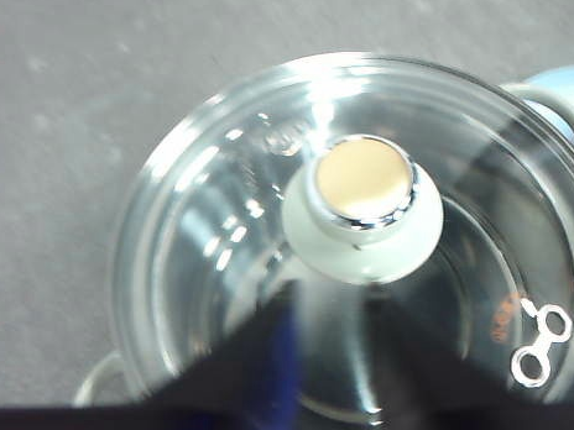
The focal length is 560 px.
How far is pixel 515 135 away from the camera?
301 millimetres

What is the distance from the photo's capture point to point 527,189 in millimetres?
298

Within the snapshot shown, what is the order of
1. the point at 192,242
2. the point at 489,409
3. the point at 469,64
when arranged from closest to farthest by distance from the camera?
the point at 489,409
the point at 192,242
the point at 469,64

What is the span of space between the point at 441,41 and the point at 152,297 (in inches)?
14.50

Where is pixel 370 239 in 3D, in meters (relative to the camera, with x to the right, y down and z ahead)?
(0.033, 0.010, 0.220)

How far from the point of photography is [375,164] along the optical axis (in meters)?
0.22

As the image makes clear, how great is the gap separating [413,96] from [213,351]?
25.6cm

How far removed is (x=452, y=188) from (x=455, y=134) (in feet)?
0.11

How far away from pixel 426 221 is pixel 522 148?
0.11 m

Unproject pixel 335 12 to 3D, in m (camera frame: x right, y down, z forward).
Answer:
(0.048, -0.198, 0.538)

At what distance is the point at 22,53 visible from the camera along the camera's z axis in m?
0.56

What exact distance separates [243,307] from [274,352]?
0.744 feet

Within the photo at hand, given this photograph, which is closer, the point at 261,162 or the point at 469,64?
the point at 261,162

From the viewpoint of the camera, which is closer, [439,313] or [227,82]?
[439,313]

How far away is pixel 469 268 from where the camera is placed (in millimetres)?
328

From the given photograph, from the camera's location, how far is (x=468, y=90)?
1.015ft

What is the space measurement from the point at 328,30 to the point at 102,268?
0.29 meters

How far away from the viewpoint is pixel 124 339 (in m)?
0.26

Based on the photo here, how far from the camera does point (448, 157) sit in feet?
1.07

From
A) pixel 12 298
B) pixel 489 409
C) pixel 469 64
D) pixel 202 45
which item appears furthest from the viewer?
pixel 202 45

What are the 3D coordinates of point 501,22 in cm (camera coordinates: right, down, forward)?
(20.3, -18.2, 51.1)

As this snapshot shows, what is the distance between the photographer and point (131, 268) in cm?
28.2

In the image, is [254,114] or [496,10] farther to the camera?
[496,10]
